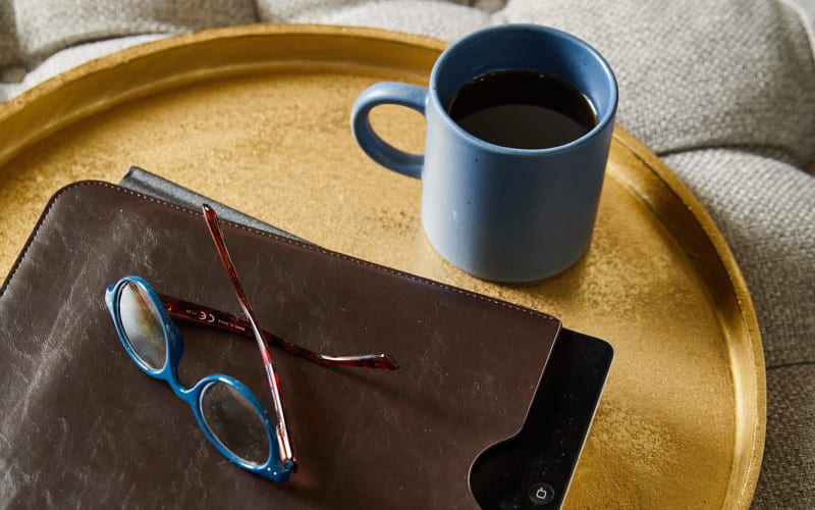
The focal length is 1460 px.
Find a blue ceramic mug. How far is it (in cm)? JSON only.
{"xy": [502, 177], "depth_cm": 74.8}
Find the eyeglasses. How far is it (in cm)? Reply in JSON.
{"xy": [217, 390], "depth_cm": 67.4}
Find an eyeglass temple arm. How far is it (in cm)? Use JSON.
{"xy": [259, 337], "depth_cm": 70.5}
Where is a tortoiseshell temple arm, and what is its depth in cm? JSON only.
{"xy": [271, 339], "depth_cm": 71.6}
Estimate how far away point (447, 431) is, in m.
0.69
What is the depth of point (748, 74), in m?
0.99
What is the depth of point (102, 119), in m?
0.91
